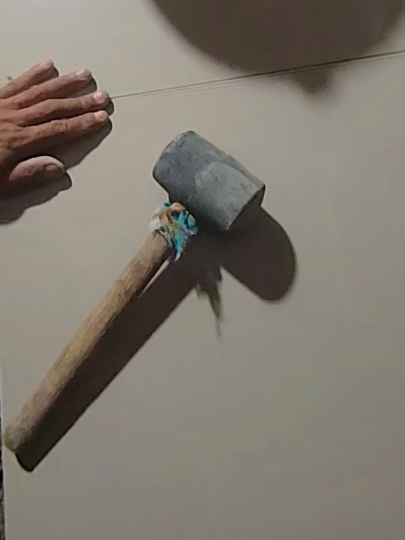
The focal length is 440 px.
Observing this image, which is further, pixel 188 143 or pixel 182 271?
pixel 182 271

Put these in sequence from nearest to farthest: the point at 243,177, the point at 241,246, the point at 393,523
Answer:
1. the point at 243,177
2. the point at 241,246
3. the point at 393,523

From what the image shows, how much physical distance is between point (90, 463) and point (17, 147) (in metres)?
0.36

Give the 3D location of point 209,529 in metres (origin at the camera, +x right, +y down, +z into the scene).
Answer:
(0.006, 0.252, 0.536)

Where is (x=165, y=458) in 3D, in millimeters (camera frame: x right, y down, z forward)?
(-43, 198, 564)

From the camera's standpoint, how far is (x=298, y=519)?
523mm

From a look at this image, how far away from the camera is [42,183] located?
1.392 feet

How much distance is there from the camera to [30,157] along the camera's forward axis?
41.0 cm

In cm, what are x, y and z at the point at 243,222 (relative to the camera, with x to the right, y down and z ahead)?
(3.9, -5.1, 41.8)

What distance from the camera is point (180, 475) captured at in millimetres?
554

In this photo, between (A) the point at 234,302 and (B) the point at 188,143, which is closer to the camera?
(B) the point at 188,143

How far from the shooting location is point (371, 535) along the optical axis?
0.49 metres

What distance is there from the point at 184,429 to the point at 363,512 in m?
0.20

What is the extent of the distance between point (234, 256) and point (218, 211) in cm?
6.8

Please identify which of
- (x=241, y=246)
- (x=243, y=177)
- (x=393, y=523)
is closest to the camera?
(x=243, y=177)

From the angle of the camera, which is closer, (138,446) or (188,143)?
(188,143)

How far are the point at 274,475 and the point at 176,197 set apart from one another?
0.34 m

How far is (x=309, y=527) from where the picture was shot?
0.52m

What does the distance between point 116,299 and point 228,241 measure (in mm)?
116

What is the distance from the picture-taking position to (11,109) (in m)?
0.40

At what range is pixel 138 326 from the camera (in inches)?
17.14

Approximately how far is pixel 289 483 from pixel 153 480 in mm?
147

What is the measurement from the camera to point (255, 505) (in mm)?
541
